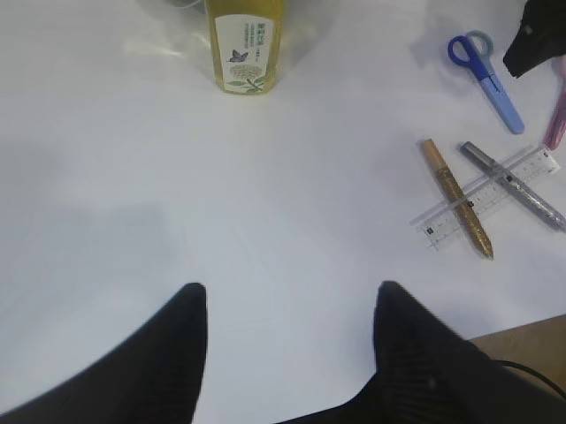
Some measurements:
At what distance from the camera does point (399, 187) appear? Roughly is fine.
roughly 428 mm
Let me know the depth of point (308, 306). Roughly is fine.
roughly 393 mm
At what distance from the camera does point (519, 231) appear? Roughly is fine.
roughly 429 mm
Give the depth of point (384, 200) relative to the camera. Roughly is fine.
roughly 423 mm
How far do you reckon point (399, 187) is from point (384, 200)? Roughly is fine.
roughly 21 mm
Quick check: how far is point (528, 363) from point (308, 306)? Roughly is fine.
roughly 230 mm
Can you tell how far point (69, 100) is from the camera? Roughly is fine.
roughly 417 mm
